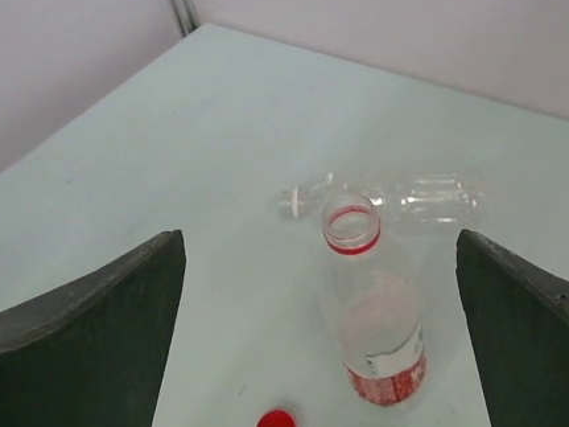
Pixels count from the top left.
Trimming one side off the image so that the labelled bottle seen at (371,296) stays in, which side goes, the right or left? left
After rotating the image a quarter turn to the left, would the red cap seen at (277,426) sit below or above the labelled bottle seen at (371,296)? below
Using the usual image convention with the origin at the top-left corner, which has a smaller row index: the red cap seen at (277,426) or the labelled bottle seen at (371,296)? the labelled bottle
